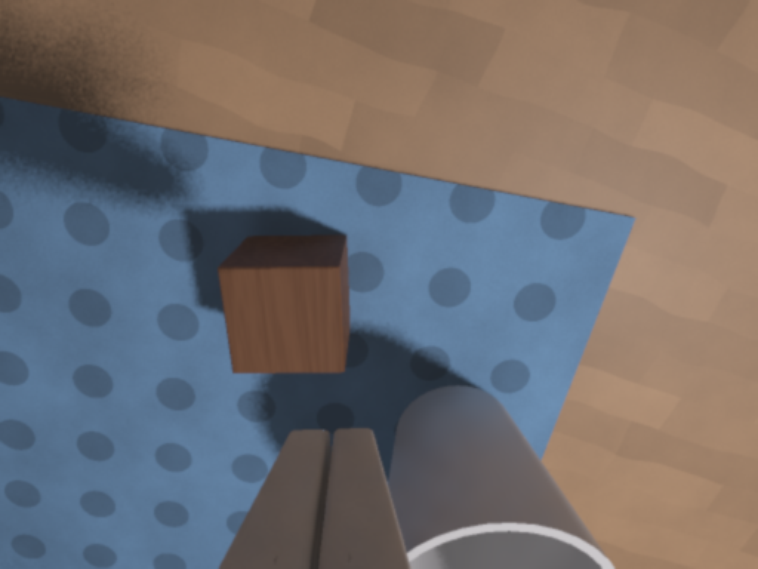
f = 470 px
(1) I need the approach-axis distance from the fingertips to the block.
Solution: about 7.3cm
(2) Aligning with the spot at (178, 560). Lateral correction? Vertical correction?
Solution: 10.1cm to the left and 17.7cm down
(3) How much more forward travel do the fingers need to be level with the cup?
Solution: about 3.8cm
